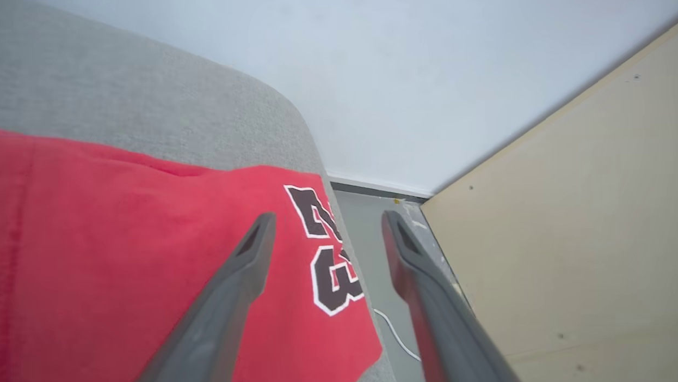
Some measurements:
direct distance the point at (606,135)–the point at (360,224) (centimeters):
69.2
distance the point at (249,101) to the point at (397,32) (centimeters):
32.3
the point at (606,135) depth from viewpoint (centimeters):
67.9
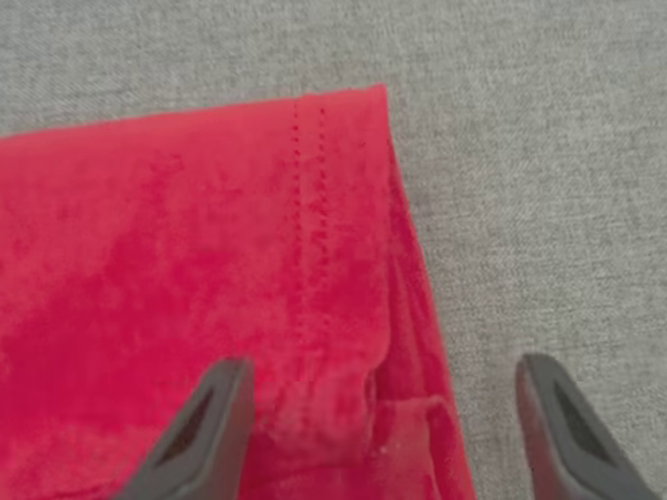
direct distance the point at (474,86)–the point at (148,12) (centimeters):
7.9
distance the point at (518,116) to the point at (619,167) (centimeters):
2.6
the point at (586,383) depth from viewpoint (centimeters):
13.3
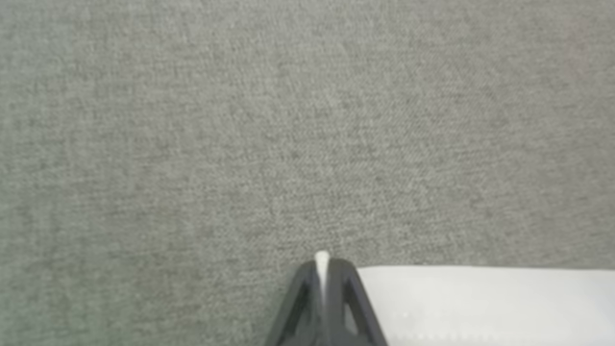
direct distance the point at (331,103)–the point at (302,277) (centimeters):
4.7
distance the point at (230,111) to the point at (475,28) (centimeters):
7.5
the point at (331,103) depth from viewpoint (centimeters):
11.7
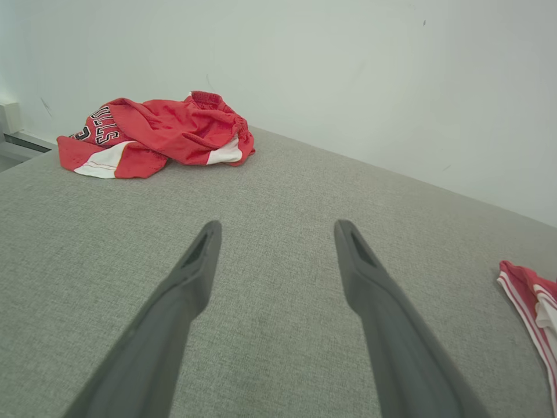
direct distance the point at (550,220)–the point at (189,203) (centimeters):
84.0
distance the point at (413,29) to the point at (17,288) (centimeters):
69.3
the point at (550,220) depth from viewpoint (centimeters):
65.8
